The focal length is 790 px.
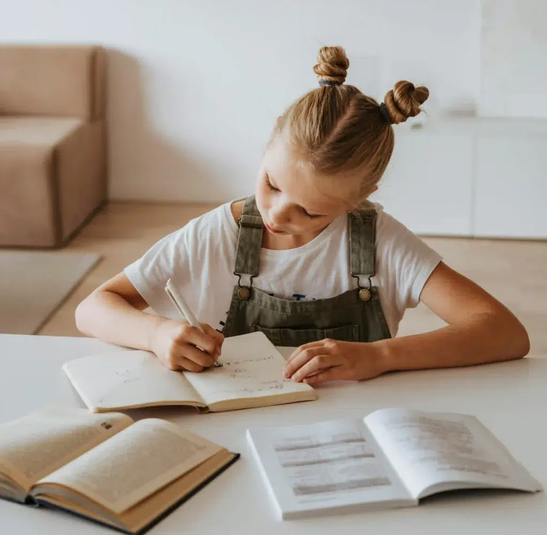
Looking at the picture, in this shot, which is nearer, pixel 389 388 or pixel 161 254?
pixel 389 388

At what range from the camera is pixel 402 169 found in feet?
11.9

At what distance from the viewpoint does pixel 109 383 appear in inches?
40.2

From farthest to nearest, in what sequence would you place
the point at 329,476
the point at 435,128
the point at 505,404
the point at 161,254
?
the point at 435,128, the point at 161,254, the point at 505,404, the point at 329,476

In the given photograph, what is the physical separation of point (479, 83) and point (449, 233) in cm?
70

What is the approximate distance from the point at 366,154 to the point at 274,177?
14 cm

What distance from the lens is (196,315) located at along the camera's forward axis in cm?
141

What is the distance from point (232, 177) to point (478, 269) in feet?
4.57

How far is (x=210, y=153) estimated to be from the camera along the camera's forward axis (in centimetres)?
399

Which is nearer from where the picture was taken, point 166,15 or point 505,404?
point 505,404

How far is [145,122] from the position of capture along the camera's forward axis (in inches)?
157

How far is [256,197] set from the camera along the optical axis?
1.27m

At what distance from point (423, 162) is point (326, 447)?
2.91 m

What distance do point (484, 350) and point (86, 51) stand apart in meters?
3.04

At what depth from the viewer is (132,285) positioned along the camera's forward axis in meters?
1.34

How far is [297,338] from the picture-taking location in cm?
134

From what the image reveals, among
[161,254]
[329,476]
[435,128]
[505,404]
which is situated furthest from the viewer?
[435,128]

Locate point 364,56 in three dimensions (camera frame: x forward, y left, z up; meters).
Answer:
(3.67, -0.43, 0.98)

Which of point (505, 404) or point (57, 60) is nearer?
point (505, 404)

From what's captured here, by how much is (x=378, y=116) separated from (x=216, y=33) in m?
2.84

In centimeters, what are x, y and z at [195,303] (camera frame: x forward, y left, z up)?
(140, 14, -6)

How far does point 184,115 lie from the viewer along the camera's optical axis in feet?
13.0

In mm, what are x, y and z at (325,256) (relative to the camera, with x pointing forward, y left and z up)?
(1377, -91, 19)
